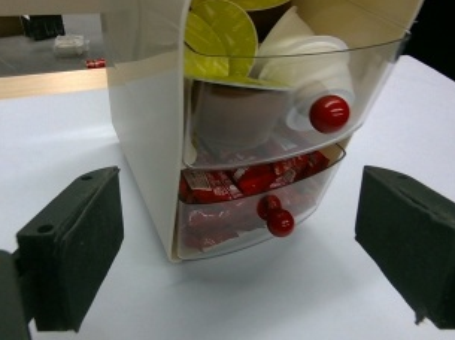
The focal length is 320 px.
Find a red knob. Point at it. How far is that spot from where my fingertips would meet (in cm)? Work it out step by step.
Where the fingertips would meet: pixel (244, 179), depth ~ 11.2 cm
Red knob: pixel (328, 114), depth ~ 13.9 cm
Forward = object depth - fingertip depth = 13.9 - 11.2 = 2.7 cm
Right of the fingertips ~ 3.9 cm
Down from the fingertips ~ -2.7 cm
Total distance = sqrt(forward**2 + right**2 + down**2) = sqrt(2.7**2 + 3.9**2 + (-2.7)**2) = 5.5 cm
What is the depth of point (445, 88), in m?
0.50
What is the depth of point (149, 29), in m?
0.14
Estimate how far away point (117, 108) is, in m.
0.26
